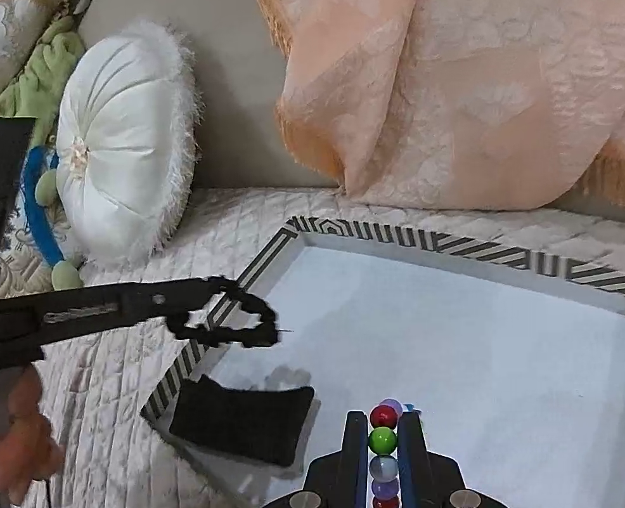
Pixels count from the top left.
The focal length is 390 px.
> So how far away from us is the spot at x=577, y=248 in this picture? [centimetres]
26.2 centimetres.
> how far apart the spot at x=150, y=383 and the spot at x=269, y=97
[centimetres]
36.1 centimetres.
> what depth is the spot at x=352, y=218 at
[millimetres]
409 millimetres.
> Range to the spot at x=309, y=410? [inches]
9.9 inches.
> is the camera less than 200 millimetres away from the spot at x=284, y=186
No.
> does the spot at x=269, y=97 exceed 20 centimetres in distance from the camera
Yes.
